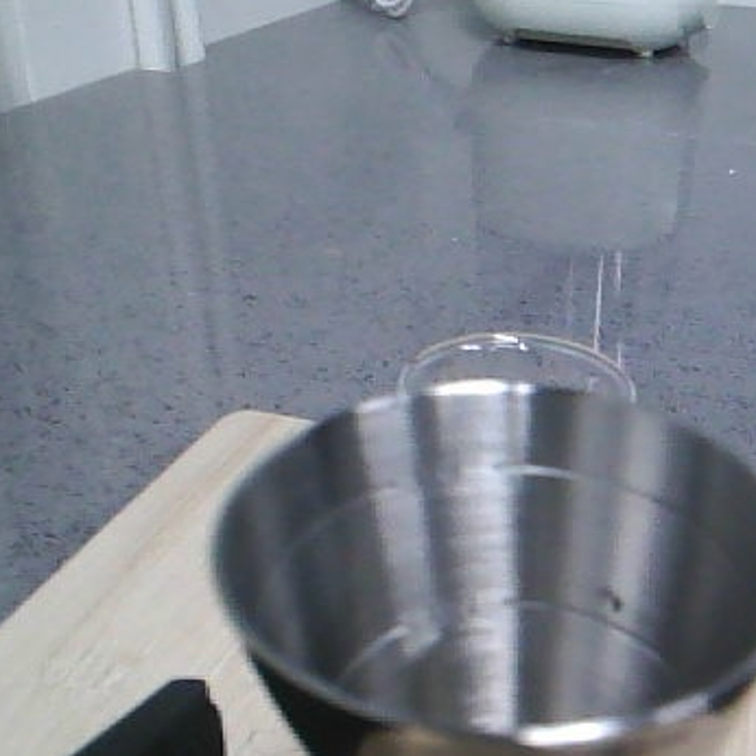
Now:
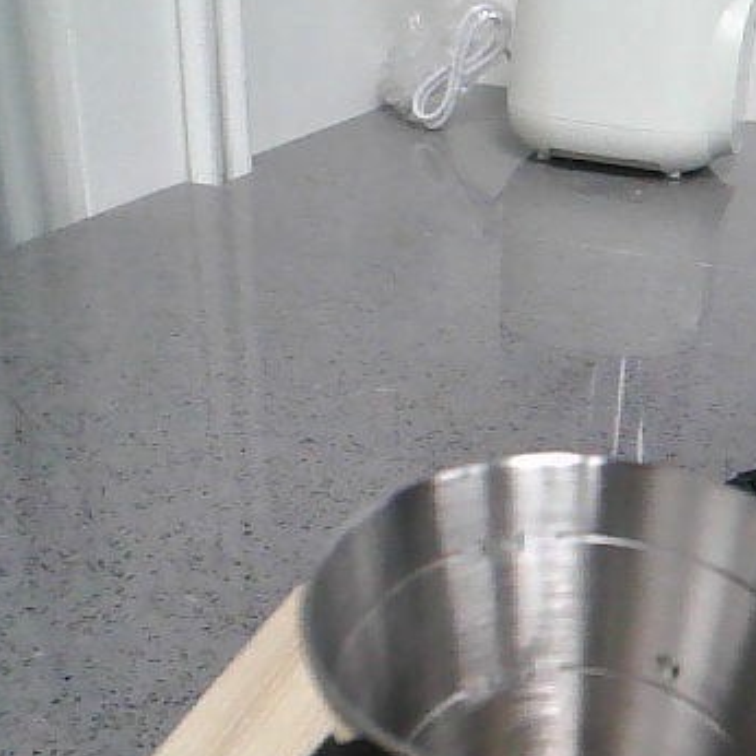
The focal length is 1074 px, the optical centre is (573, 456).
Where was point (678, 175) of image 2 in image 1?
[649, 54]
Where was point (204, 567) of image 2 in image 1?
[134, 411]
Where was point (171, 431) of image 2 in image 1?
[107, 292]
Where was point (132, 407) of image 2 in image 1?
[68, 271]
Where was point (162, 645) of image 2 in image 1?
[87, 481]
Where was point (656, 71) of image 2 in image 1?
out of view
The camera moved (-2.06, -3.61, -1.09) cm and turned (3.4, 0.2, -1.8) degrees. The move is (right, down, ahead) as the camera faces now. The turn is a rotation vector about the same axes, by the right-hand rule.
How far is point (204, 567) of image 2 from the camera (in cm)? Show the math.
Same point in image 1: (134, 411)
Lens distortion: small
Corrected for the turn = (134, 411) rotated by (-3.4, -0.2, 1.8) degrees = (131, 461)
Shift in y = 461 - 567 = -106 px
Pixels from centre = 461 - 456 = 5 px
Depth = (focal length * move down - pixels from centre * move ahead) / shift = (1074 * (-3.61) - 5 * (-1.09)) / (-106) = (-3877.14 - (-5.45)) / (-106) = -3871.69 / (-106) = 36.5 cm
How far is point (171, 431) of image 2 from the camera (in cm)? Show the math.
Same point in image 1: (107, 292)
Lens distortion: small
Corrected for the turn = (107, 292) rotated by (-3.4, -0.2, 1.8) degrees = (110, 342)
Shift in y = 342 - 431 = -89 px
Pixels from centre = 342 - 456 = -114 px
Depth = (focal length * move down - pixels from centre * move ahead) / shift = (1074 * (-3.61) - (-114) * (-1.09)) / (-89) = (-3877.14 - 124.26) / (-89) = -4001.4 / (-89) = 45.0 cm
